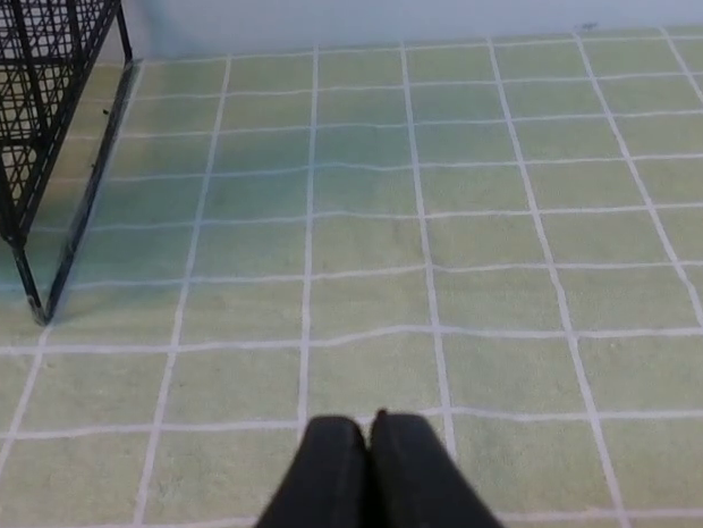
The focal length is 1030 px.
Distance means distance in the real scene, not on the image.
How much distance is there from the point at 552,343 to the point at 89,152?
25.1 centimetres

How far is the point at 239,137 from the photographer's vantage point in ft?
1.655

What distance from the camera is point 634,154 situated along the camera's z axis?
47.7 cm

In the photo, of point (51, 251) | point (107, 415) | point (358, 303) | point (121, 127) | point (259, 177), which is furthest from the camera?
point (121, 127)

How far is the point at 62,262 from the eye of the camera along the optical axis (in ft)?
1.391

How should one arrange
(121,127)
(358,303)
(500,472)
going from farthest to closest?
(121,127), (358,303), (500,472)

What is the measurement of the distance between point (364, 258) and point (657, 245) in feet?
0.389

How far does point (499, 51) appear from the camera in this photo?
57.2 cm

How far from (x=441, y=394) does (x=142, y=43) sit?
324 mm

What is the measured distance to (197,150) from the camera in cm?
49.8

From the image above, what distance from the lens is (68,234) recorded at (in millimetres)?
440

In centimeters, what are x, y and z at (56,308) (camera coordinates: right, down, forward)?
(-11.6, 1.7, 40.2)

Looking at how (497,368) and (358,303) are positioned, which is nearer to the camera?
(497,368)

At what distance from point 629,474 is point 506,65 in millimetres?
290

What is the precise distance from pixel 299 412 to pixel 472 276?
0.097m

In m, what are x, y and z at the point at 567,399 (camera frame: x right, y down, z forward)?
(0.073, 0.046, 0.352)

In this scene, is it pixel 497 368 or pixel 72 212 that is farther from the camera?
pixel 72 212

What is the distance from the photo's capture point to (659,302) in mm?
392

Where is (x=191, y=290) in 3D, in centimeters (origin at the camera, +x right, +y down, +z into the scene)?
(-6.4, 1.0, 40.9)

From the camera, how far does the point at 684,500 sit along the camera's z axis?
12.51 inches

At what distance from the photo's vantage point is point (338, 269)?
1.364 ft

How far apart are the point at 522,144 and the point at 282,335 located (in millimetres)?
171

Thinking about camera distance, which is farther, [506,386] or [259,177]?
[259,177]
